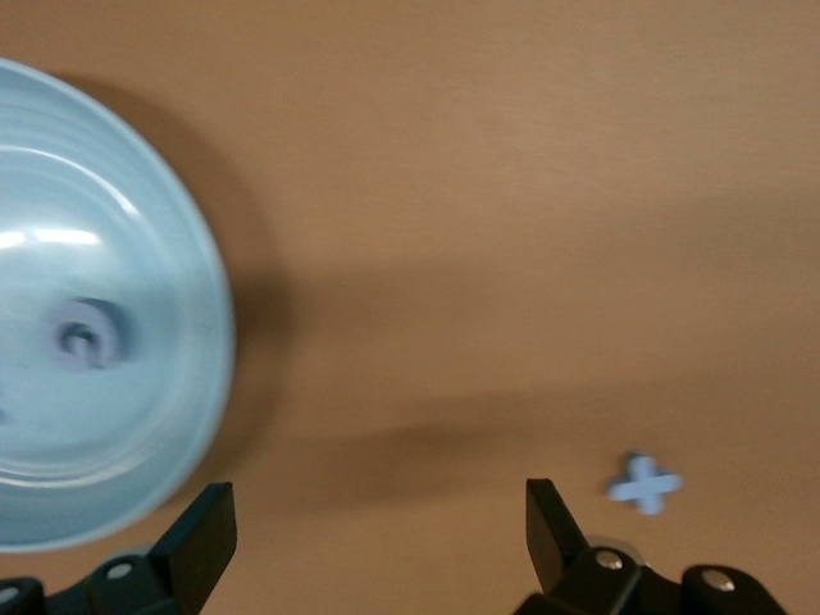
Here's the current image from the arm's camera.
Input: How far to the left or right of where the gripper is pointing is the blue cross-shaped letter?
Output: 4.6 in right
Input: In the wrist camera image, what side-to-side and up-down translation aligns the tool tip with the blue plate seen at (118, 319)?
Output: 4.5 in left, then 2.0 in up
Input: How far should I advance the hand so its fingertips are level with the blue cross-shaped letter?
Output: 2.2 in
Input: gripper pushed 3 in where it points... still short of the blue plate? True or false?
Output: false
